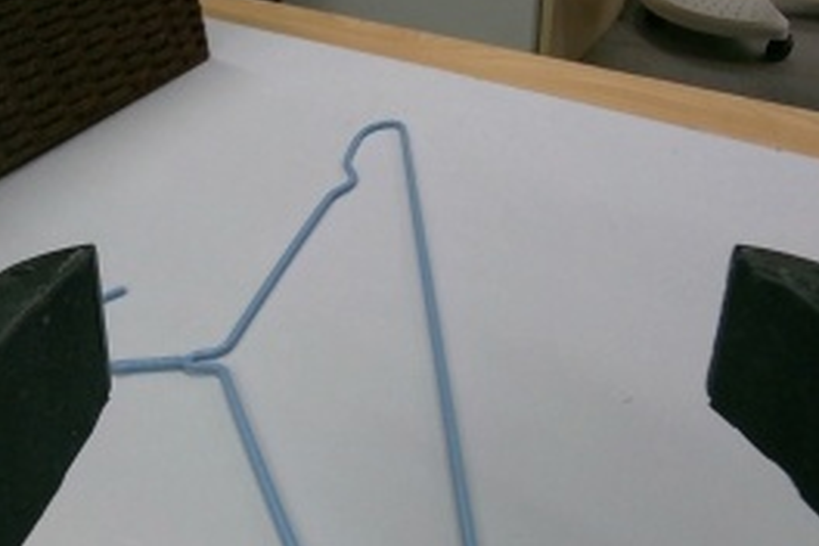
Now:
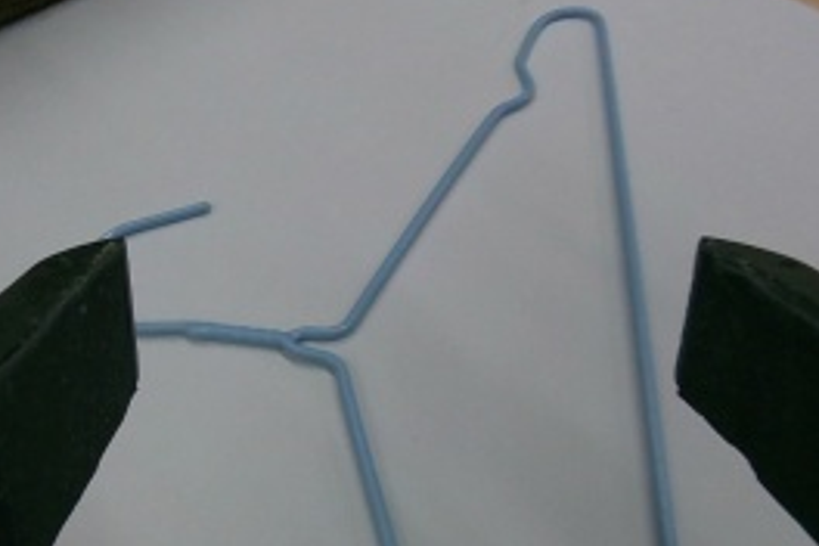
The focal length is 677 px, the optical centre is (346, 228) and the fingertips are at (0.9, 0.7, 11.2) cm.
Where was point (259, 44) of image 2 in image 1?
[156, 181]
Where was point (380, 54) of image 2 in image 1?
[245, 172]
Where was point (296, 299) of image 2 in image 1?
[191, 336]
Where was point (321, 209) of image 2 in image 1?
[206, 276]
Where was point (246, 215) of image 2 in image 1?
[151, 289]
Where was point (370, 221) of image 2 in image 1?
[242, 278]
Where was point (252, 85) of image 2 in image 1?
[152, 207]
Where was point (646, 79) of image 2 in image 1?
[437, 159]
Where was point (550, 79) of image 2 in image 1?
[368, 170]
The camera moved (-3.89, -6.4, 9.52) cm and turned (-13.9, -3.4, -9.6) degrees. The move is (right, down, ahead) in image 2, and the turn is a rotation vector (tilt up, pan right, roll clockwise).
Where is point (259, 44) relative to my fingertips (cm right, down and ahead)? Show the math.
Match in image 1: (156, 181)
Lens distortion: small
Without the rotation = (156, 181) rotated by (13.9, 3.4, 9.6) degrees = (215, -17)
Parallax in y = -17 − 44 = -61 px
Pixels from centre = -17 − 228 = -245 px
Depth = (focal length × move down − pixels from centre × move ahead) ÷ parallax = (677 × (-6.4) − (-245) × 9.52) ÷ (-61) = (-4332.8 − (-2332.4)) ÷ (-61) = -2000.4 ÷ (-61) = 32.8 cm
Right of the camera = (x − centre x) × depth ÷ focal length = (259 − 346) × 32.8 ÷ 677 = -4.2 cm
Down from the camera = (y − centre y) × depth ÷ focal length = (44 − 228) × 32.8 ÷ 677 = -8.9 cm
From the fingertips = (right, down, depth) − fingertips = (-4.2, -8.9, 32.8) − (0.9, 0.7, 11.2) = (-5.1, -9.6, 21.6) cm
Between the fingers? no
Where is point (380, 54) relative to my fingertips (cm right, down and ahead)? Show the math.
Match in image 1: (245, 172)
Lens distortion: small
Without the rotation = (245, 172) rotated by (13.9, 3.4, 9.6) degrees = (307, -12)
Parallax in x = 307 − 380 = -73 px
Pixels from centre = 307 − 346 = -39 px
Depth = (focal length × move right − pixels from centre × move ahead) ÷ parallax = (677 × (-3.89) − (-39) × 9.52) ÷ (-73) = (-2633.53 − (-371.28)) ÷ (-73) = -2262.25 ÷ (-73) = 31.0 cm
Right of the camera = (x − centre x) × depth ÷ focal length = (380 − 346) × 31.0 ÷ 677 = 1.6 cm
Down from the camera = (y − centre y) × depth ÷ focal length = (54 − 228) × 31.0 ÷ 677 = -8.0 cm
From the fingertips = (right, down, depth) − fingertips = (1.6, -8.0, 31.0) − (0.9, 0.7, 11.2) = (0.7, -8.7, 19.8) cm
Between the fingers? no
